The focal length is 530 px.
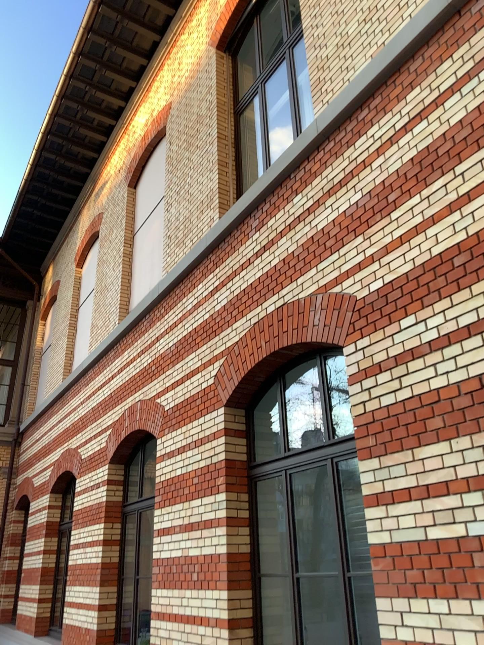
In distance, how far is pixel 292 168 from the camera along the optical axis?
479cm

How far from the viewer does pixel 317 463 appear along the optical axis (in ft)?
13.6

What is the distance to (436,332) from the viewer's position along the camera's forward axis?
10.2 feet

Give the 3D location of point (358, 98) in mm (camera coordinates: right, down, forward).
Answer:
(919, -1709, 4199)

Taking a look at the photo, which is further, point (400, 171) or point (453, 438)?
point (400, 171)

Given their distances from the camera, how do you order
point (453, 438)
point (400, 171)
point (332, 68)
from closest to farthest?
1. point (453, 438)
2. point (400, 171)
3. point (332, 68)

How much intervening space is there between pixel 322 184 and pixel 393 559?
9.20 ft

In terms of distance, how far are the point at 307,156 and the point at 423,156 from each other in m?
1.34

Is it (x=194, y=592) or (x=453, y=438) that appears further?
(x=194, y=592)

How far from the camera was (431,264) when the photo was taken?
3246 mm

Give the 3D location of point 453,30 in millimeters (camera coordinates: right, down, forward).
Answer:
(1363, -1830, 3424)

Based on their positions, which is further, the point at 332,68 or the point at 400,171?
the point at 332,68

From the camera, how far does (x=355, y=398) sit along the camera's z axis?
11.9 ft

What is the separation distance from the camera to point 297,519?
13.8 ft

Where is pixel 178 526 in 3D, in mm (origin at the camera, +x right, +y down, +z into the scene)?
(-571, 1944, 4926)

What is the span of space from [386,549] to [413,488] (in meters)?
0.42

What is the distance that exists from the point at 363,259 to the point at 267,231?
1.37 meters

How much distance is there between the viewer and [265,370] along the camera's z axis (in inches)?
187

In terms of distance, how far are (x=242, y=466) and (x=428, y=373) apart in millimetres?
2358

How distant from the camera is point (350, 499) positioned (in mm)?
3791

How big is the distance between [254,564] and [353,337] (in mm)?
2282

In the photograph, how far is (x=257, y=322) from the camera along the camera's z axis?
4883mm

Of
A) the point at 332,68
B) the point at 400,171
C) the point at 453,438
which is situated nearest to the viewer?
the point at 453,438
